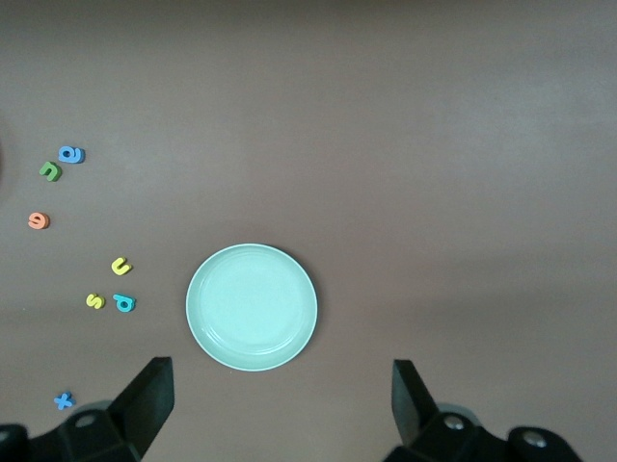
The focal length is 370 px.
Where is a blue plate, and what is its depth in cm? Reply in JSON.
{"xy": [252, 298], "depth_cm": 57.9}
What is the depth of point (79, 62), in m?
0.550
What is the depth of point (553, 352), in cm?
58.2
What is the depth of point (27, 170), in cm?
57.0
